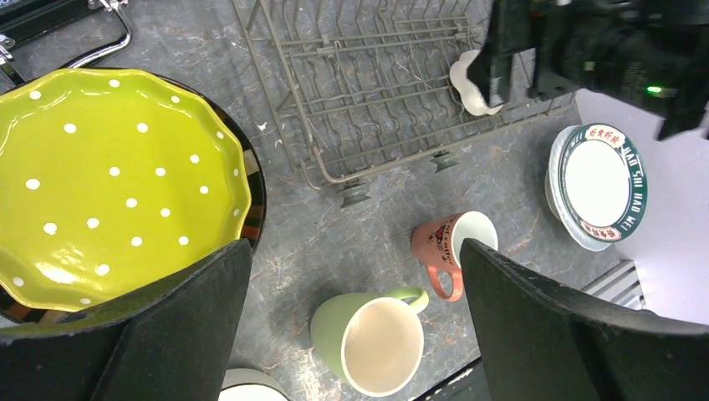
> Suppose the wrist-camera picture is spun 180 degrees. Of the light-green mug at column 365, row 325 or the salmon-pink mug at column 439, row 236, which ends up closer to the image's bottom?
the salmon-pink mug
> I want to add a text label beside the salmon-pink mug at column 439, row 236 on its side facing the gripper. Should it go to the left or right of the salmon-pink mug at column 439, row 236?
left
